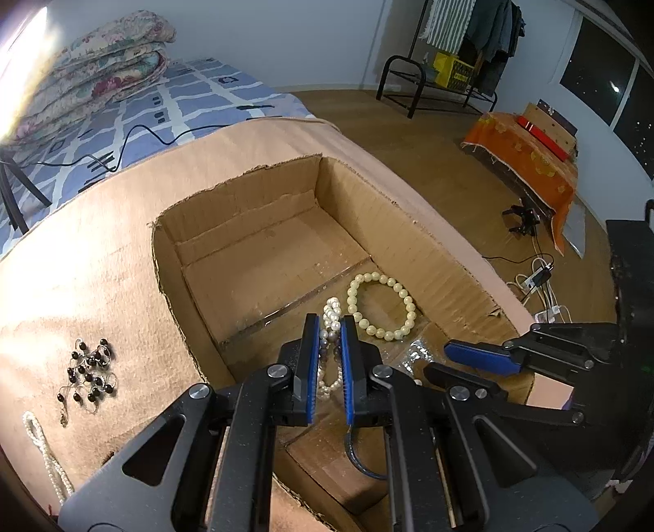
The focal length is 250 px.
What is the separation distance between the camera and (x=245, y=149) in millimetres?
314

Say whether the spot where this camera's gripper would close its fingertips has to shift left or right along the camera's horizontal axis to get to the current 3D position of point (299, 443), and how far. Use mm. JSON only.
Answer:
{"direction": "left", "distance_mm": 19}

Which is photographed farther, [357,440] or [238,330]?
[238,330]

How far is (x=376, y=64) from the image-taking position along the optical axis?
1.519 meters

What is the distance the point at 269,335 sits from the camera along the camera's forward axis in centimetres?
17.5

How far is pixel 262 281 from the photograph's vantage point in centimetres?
20.0

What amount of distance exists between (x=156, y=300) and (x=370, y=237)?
0.199 metres

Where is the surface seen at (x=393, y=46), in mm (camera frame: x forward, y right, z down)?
(1414, 510, -1667)

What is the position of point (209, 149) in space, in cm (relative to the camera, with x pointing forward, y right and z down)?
(30.5, -16.7, -15.2)

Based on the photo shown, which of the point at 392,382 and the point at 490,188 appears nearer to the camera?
the point at 392,382

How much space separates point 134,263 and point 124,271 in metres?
0.015

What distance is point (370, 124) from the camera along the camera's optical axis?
122.0 centimetres

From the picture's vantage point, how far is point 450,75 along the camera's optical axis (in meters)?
1.352

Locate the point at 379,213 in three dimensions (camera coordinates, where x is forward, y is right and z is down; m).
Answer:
(0.206, 0.043, -0.037)

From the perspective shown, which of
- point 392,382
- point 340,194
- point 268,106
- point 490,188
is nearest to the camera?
point 392,382

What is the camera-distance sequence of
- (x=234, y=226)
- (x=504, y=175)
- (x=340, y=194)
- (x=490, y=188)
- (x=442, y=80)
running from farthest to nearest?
(x=442, y=80) > (x=504, y=175) > (x=490, y=188) > (x=340, y=194) > (x=234, y=226)

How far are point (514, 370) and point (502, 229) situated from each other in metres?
0.982

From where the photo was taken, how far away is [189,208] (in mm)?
168

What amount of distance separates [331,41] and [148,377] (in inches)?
73.24

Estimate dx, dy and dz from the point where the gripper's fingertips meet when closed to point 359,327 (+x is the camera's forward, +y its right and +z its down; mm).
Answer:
(58, 24, 18)

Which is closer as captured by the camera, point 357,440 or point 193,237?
point 357,440

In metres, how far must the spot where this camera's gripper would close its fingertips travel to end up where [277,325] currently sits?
0.064

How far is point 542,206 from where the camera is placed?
1.020 meters

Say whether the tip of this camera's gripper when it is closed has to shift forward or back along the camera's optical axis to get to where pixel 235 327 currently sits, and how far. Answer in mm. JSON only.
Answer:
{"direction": "forward", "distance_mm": 42}

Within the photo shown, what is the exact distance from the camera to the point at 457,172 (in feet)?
3.516

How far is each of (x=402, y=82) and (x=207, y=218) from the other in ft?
7.368

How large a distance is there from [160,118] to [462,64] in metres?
2.046
